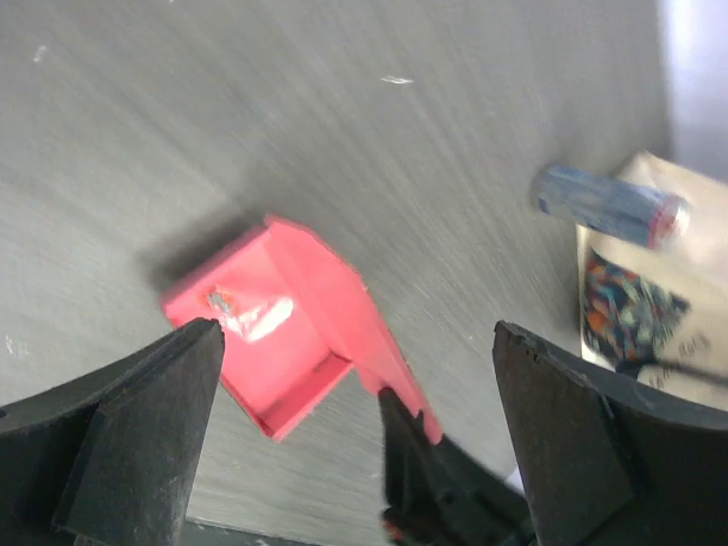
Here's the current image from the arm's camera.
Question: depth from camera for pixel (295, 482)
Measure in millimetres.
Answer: 450 millimetres.

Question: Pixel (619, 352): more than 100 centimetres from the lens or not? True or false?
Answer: false

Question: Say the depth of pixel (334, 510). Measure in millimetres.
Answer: Roughly 507 millimetres.

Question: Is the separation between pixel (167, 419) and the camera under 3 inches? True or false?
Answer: false

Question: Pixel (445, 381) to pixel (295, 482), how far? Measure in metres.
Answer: Approximately 0.197 metres.

